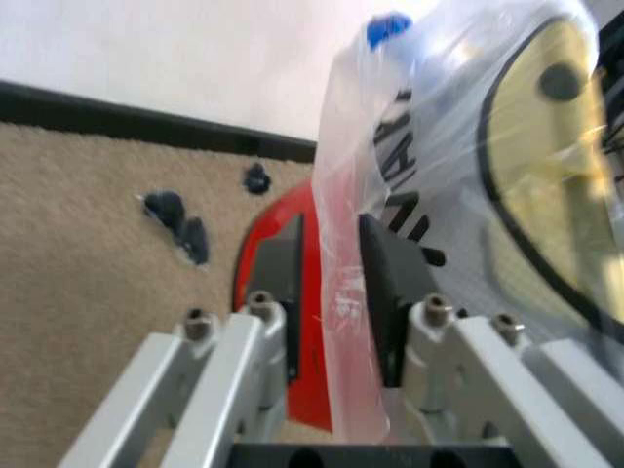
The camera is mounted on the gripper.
- Compared with the spot at pixel (117, 167), is the spot at pixel (57, 304) farther from the camera? Write 1 for yes and 0 for no.
- 0
- Say how far the spot at pixel (105, 306) is from the spot at pixel (117, 167). (in cm) Round it. Say it as you would aloud.
- fifteen centimetres
- Measure the spot at pixel (121, 207) to the spot at pixel (128, 111), straight line. (in cm) Round it. Say it as you would aloud.
- ten centimetres
- What depth does the camera see the spot at pixel (167, 85) at, in cm? Round it. Say it as you would aloud.
- forty-three centimetres
- Give me the range from the camera to the spot at pixel (139, 54). (in cm) Round it. Say it as you would aloud.
- thirty-nine centimetres
- how far away is the spot at pixel (121, 207) from the camera in this shot
(in cm) Round it. Say it as you would aloud.
- forty-three centimetres
- Depth to the spot at pixel (105, 306), please. (in cm) Round it. Say it as you would aloud.
- thirty-eight centimetres
- Give me the range from the camera to the spot at pixel (128, 111). (in cm) Round it. Say it as you would aloud.
- forty-four centimetres
